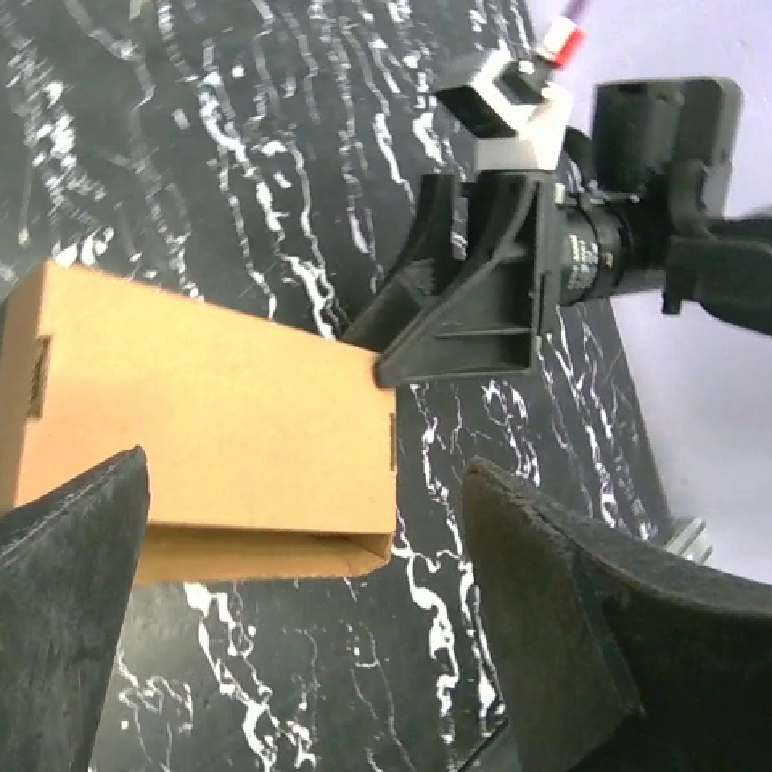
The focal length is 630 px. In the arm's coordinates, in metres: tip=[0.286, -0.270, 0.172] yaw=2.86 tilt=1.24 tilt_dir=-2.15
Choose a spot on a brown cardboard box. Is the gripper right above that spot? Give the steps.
Brown cardboard box: pixel (261, 418)
Going straight down, the gripper lands at: (61, 506)
Offset right in the picture ≈ 0.062 m
Offset up in the picture ≈ 0.038 m
Picture right, in the arm's axes = (cos(yaw), sin(yaw)) = (cos(2.86), sin(2.86)) = (-0.961, 0.278)
Picture up, in the arm's axes = (-sin(yaw), cos(yaw)) = (-0.278, -0.961)
Move = offset right × picture right + offset up × picture up = 0.062 × (-0.961, 0.278) + 0.038 × (-0.278, -0.961) = (-0.070, -0.019) m
Target = tip + move = (0.286, -0.270) + (-0.070, -0.019) = (0.216, -0.289) m
Distance to move = √((-0.070)² + (-0.019)²) = 0.073 m
Lined up (within 0.02 m)? 0.073 ≥ 0.02, so no
